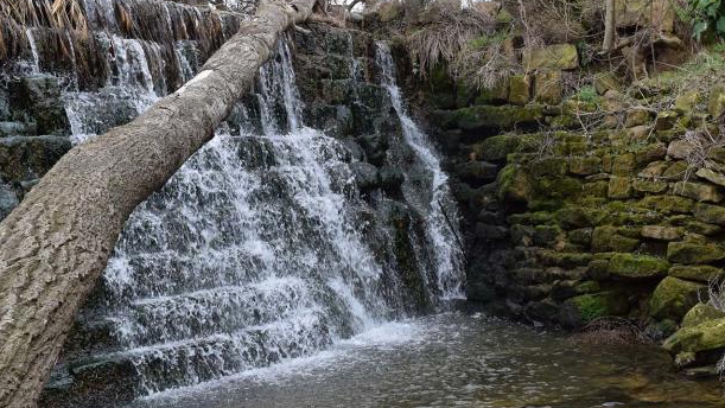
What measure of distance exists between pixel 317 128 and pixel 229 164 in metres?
1.64

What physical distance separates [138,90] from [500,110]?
393 cm

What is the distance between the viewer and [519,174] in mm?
8560

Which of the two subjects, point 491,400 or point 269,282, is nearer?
point 491,400

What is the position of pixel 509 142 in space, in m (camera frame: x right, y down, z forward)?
(1.59, -0.66, 8.93)

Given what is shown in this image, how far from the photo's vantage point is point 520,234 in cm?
847

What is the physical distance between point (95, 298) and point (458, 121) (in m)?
4.99

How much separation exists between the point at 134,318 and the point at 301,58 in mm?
4326

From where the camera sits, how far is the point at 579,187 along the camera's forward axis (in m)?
8.06

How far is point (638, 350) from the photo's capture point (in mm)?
6628

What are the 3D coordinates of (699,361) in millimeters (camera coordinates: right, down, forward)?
(2300, 1071, 5702)

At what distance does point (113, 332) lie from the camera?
19.5ft

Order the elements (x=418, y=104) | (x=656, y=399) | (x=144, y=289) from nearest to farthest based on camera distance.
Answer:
(x=656, y=399) < (x=144, y=289) < (x=418, y=104)

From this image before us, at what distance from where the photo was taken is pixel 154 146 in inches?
162

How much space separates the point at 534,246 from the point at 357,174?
1988 mm

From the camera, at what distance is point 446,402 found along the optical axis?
541cm

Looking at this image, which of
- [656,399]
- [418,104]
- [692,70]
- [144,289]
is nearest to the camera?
[656,399]

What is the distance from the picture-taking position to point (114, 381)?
5.72 metres

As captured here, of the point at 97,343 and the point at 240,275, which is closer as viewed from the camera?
the point at 97,343

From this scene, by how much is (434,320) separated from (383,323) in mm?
536

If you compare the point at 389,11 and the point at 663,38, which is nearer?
the point at 663,38

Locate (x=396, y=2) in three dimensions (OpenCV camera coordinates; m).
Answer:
(0.48, -2.80, 11.37)

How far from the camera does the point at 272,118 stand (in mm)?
8905
